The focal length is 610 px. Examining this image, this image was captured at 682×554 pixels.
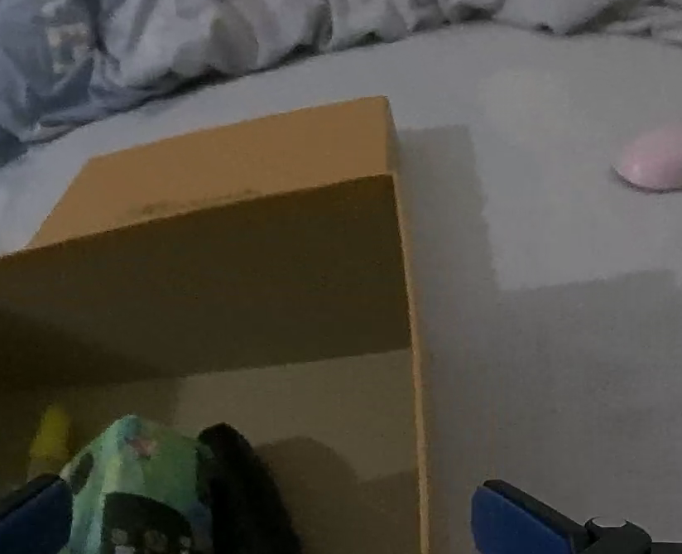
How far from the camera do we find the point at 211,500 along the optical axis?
238 mm

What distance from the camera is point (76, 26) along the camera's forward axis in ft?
2.731

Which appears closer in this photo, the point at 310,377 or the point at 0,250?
the point at 310,377

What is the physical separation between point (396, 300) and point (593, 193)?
0.204m

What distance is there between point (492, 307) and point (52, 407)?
0.269m

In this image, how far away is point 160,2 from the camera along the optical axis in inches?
30.87

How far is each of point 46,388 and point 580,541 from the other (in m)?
0.368

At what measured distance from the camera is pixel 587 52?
0.625m

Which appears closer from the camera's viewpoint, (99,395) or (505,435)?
(505,435)

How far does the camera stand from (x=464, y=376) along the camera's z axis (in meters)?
0.326

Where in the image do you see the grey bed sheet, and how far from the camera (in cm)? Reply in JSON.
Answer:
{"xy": [652, 359], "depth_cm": 30.3}

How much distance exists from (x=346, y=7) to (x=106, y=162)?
0.397 meters

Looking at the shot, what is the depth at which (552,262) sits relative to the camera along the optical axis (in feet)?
1.245

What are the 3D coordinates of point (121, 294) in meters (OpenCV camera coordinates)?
(-0.117, 0.008, 0.318)

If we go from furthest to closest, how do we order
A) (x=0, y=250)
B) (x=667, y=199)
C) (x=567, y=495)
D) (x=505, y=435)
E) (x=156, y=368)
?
1. (x=0, y=250)
2. (x=667, y=199)
3. (x=156, y=368)
4. (x=505, y=435)
5. (x=567, y=495)

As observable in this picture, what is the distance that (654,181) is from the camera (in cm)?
40.8

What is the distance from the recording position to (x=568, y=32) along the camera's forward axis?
2.203ft

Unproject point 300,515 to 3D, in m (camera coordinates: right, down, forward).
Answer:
(-0.018, 0.111, 0.277)
